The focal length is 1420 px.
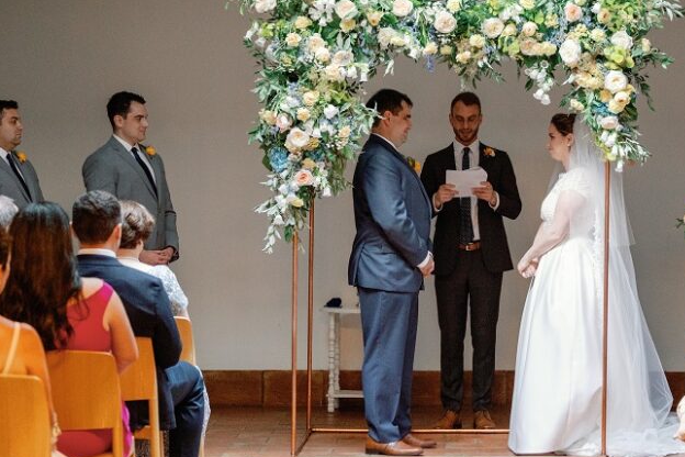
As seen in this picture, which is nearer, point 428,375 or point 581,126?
point 581,126

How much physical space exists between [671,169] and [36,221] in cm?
568

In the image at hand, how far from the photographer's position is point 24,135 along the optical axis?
9.86 metres

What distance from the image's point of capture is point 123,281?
558cm

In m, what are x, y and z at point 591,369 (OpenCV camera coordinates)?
(1.39, 0.79, 7.88)

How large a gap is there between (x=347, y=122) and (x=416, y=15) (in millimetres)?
667

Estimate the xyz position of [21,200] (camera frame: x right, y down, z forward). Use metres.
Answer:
(-1.92, -0.17, 8.62)

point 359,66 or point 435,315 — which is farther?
point 435,315

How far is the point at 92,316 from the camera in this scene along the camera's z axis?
17.1ft

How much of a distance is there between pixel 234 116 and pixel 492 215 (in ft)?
6.88

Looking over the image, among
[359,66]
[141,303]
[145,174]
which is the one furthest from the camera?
[145,174]

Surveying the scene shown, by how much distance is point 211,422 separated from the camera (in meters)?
9.14

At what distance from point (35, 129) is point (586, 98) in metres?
4.17

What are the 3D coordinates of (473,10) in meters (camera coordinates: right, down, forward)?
(0.69, -1.14, 7.38)

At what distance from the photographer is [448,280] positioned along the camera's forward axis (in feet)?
28.8

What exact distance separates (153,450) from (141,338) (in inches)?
20.3

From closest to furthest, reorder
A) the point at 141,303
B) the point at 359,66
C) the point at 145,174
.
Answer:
the point at 141,303, the point at 359,66, the point at 145,174

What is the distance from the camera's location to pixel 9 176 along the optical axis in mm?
8618

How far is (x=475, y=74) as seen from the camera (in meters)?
7.45

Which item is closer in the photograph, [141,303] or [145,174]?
[141,303]

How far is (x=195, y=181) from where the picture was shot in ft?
32.2

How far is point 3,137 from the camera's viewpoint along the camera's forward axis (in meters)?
8.66

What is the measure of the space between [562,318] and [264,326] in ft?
8.71
